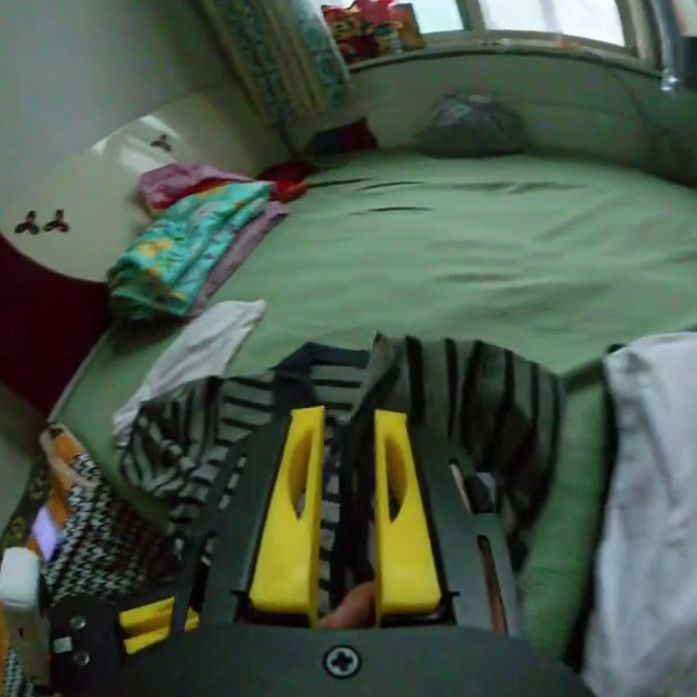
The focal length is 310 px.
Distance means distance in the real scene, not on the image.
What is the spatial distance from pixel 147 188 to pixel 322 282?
92.0 centimetres

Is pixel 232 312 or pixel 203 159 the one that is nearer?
pixel 232 312

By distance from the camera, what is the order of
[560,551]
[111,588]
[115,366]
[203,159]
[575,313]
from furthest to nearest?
1. [203,159]
2. [115,366]
3. [111,588]
4. [575,313]
5. [560,551]

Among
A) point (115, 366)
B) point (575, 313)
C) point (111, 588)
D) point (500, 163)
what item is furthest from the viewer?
point (500, 163)

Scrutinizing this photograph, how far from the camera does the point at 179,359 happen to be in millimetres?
687

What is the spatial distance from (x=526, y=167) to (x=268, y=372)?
1.147 m

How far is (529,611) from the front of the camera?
20.7 cm

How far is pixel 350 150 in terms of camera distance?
1567mm

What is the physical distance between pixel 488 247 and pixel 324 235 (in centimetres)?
47.0

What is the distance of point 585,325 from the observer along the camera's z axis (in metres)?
0.433

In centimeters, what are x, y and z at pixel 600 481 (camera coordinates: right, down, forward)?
(29.9, 13.7, 27.4)

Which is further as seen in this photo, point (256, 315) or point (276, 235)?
point (276, 235)

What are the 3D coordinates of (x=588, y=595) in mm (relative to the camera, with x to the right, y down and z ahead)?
(257, 238, 196)

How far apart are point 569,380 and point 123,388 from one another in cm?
99.7

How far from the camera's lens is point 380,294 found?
0.626 meters

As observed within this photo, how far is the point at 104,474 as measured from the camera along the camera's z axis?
60.2 cm

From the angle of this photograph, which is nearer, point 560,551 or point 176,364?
point 560,551

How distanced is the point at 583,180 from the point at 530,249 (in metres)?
0.581

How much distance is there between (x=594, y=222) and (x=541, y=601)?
33.23 inches

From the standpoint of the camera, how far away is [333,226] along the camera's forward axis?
947mm

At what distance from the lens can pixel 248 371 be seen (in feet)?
1.926

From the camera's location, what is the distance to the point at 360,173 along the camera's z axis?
1279 millimetres

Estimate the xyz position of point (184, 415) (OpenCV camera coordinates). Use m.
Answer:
(-0.304, 0.110, 0.526)
